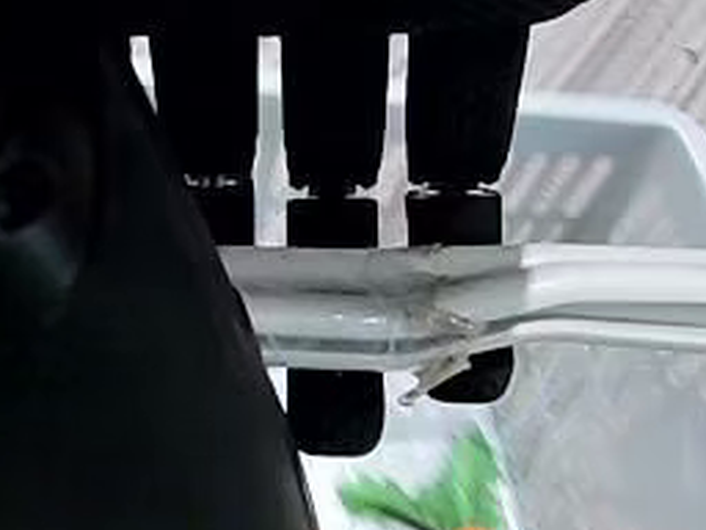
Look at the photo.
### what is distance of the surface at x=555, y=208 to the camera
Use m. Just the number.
0.400

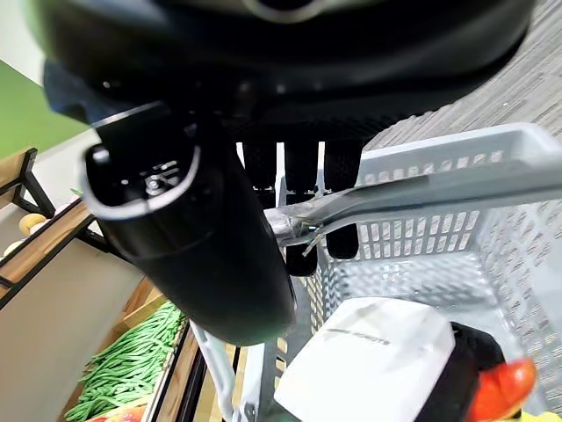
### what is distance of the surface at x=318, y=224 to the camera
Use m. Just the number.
0.098

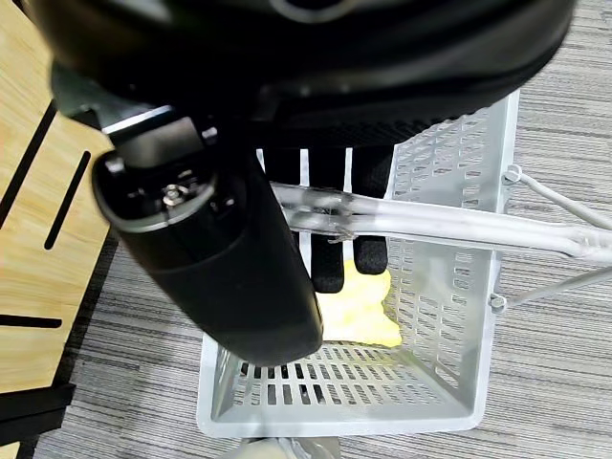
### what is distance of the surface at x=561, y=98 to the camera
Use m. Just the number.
0.721

